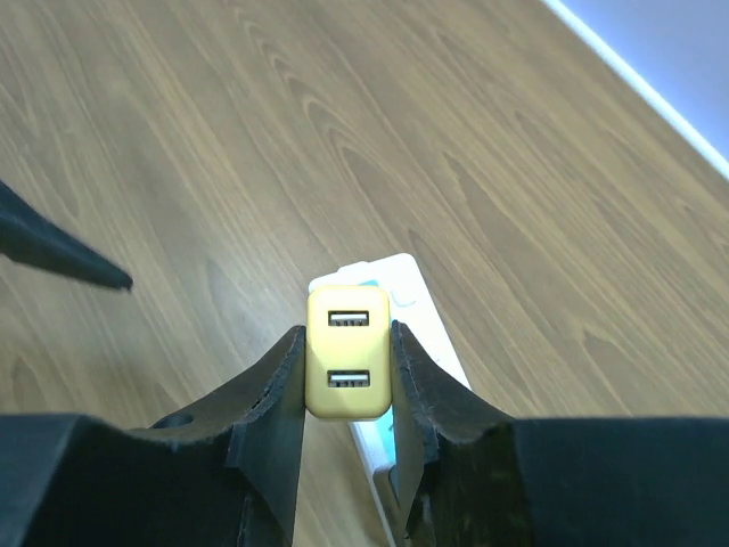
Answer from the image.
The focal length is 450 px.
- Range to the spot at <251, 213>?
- about 35.5 centimetres
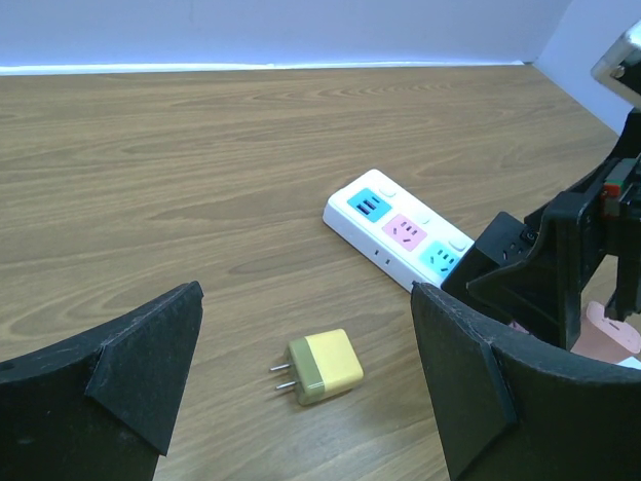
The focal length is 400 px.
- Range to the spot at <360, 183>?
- about 39.3 centimetres
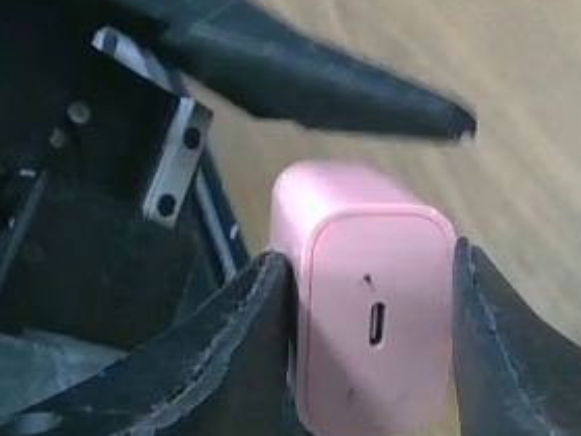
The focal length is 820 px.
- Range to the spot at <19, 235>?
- about 17.7 centimetres
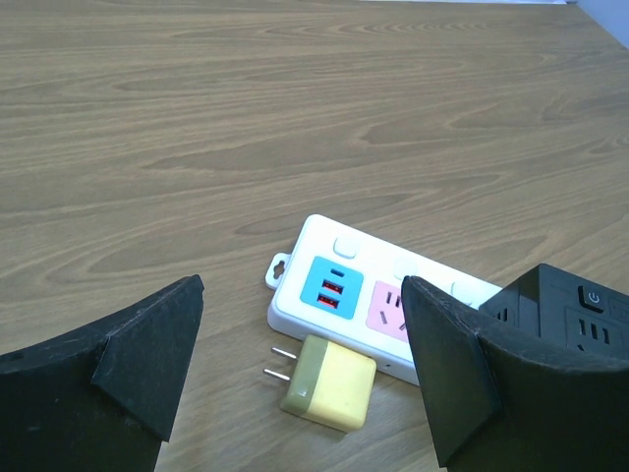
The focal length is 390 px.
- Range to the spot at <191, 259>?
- about 25.7 centimetres
